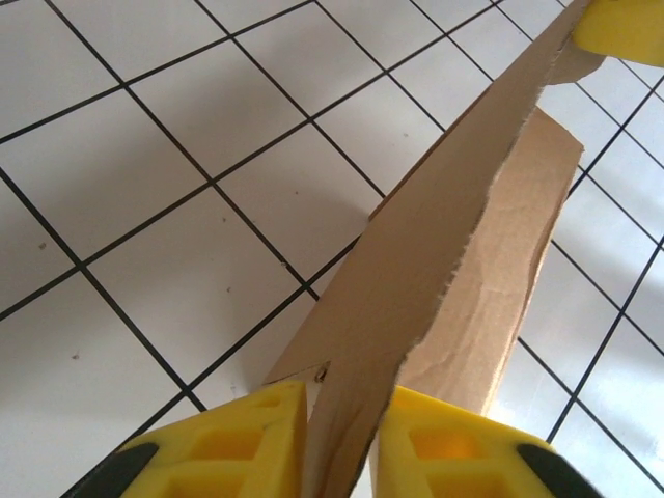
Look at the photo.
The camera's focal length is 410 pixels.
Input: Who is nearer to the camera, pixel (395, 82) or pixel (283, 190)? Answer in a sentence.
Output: Pretty sure it's pixel (283, 190).
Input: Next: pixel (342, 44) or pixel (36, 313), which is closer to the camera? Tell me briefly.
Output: Pixel (36, 313), by the look of it.
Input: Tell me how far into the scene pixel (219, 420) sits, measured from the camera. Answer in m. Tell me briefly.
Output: Looks like 0.072 metres.
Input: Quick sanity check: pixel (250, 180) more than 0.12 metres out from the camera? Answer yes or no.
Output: Yes
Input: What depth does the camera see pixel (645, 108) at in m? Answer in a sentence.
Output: The depth is 0.477 metres.
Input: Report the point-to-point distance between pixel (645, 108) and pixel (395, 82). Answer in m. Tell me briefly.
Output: 0.325 metres
